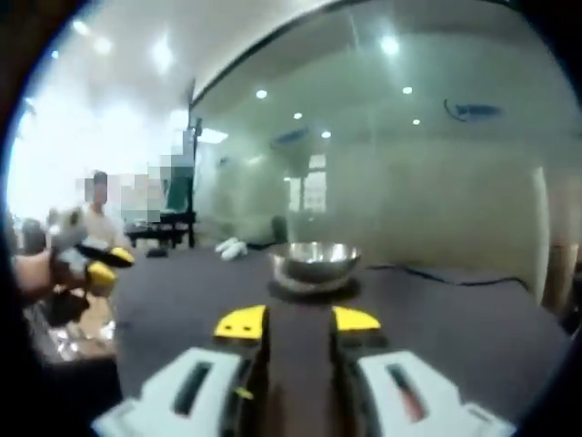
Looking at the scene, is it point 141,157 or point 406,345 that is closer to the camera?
point 406,345

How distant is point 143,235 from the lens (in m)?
1.397

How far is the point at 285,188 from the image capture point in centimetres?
89.2

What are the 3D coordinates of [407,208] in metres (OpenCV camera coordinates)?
(0.352, -0.042, 0.552)

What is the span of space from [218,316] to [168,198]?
0.772 meters

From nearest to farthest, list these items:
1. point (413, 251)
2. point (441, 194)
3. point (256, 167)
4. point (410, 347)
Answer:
1. point (410, 347)
2. point (441, 194)
3. point (413, 251)
4. point (256, 167)

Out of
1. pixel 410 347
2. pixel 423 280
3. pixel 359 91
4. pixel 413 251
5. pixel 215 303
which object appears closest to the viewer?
pixel 410 347

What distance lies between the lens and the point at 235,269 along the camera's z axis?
52.9 centimetres

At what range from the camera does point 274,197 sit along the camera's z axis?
94.3 centimetres

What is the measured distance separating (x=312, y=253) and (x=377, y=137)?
472 millimetres

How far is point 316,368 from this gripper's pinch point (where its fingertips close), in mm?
115

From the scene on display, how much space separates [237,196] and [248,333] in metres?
1.160

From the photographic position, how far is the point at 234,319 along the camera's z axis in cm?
8.3

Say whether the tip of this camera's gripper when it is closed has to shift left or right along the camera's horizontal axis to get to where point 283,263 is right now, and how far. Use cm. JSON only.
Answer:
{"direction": "left", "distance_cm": 3.9}

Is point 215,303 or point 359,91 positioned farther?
point 359,91

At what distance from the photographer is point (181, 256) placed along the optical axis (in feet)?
2.097

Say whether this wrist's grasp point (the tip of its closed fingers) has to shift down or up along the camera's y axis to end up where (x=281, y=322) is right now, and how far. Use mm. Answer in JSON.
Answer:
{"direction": "down", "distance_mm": 102}

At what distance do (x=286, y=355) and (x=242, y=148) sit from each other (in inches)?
45.67

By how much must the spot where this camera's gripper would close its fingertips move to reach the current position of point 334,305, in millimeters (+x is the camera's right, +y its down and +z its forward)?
(53, 102, 200)

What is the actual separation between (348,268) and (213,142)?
1.533 meters

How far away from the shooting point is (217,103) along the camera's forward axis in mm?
1390

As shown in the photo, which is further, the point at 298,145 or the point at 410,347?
the point at 298,145

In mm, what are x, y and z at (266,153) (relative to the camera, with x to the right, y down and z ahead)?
(-174, -359, 963)

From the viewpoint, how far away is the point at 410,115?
506 mm

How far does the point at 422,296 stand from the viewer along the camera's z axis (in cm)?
32.4

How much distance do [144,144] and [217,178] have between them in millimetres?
1714

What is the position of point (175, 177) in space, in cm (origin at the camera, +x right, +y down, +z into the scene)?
(-63.9, -22.0, 81.3)
